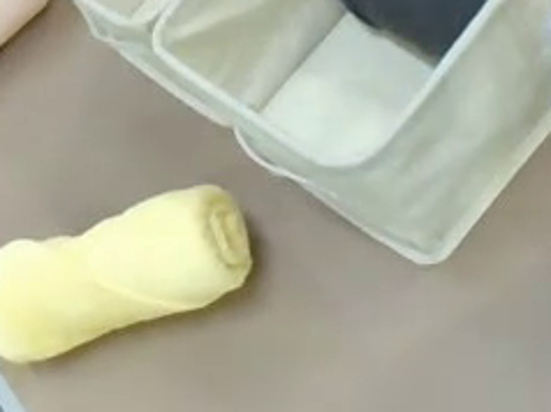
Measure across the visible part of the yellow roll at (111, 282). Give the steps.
Actual size ≈ 7.6 cm
Edge pixels: (93, 228), (125, 324)
Size in pixels = √((125 - 93)² + (324 - 228)²) = 101 px
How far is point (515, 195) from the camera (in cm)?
55.8
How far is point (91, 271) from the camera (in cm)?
59.0
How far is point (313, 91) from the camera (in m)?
0.66
